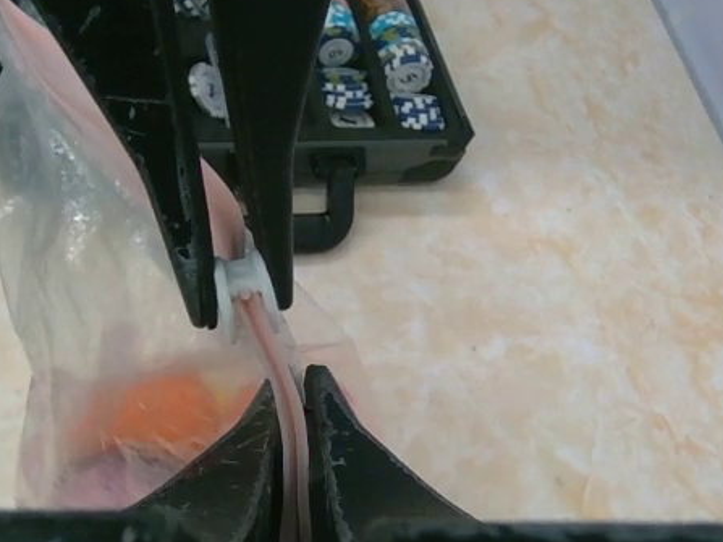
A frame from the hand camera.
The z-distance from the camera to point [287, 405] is 4.6 in.
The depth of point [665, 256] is 23.0 in.
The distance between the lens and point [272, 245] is 4.7 in.
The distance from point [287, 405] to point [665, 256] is 21.0 in.
